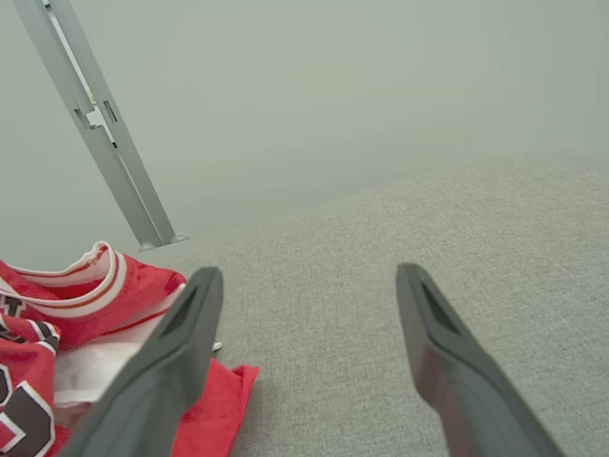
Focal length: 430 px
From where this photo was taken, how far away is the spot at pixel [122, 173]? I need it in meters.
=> 0.761 meters
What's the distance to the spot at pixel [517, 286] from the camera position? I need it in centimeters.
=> 28.7 centimeters
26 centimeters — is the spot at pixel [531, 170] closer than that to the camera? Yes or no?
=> no
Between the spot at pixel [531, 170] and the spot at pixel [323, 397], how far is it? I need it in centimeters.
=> 32.9 centimeters
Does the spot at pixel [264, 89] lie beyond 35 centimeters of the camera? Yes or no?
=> yes
